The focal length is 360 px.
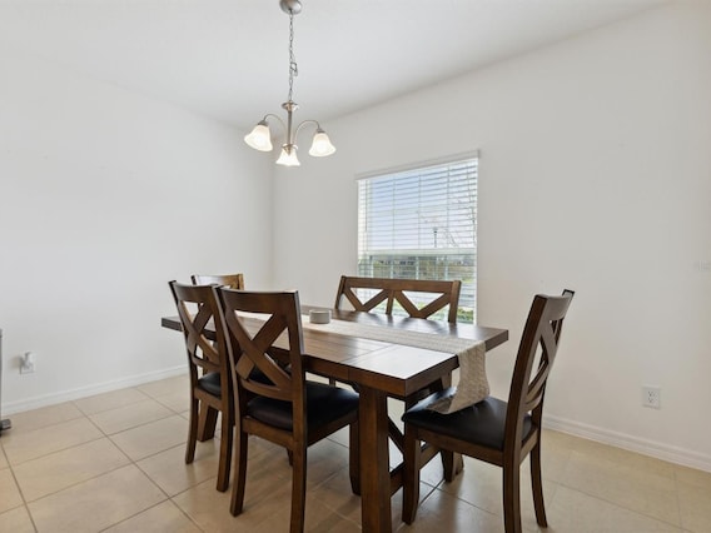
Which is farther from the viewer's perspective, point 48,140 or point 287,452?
point 48,140

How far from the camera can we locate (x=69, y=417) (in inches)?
94.2

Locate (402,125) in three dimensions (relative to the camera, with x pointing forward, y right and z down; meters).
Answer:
(3.13, 0.39, -1.21)

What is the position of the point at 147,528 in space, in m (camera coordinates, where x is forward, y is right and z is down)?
(1.41, -0.83, 1.04)

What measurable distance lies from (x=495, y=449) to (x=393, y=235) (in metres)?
2.18

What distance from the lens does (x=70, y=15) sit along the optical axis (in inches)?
81.8

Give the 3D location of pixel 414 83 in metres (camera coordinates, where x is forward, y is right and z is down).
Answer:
(2.92, 0.47, -1.46)

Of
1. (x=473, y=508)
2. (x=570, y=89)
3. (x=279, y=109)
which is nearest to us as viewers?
(x=473, y=508)

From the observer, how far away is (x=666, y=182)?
2.09m

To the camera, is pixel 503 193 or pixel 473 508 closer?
pixel 473 508

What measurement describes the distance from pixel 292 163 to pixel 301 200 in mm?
1875

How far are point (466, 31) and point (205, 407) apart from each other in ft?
8.98

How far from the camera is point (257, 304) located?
129 centimetres

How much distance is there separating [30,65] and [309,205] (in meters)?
2.39

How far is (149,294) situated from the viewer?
3131mm

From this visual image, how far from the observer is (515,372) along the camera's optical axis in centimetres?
126

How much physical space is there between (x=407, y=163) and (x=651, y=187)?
5.29 ft

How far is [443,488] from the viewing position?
174 cm

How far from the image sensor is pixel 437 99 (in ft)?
9.61

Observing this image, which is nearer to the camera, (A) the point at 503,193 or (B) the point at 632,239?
(B) the point at 632,239

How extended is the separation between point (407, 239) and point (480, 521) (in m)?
2.09

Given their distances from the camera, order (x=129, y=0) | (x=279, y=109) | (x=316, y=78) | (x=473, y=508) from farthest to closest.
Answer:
1. (x=279, y=109)
2. (x=316, y=78)
3. (x=129, y=0)
4. (x=473, y=508)

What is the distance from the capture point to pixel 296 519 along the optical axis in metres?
1.31
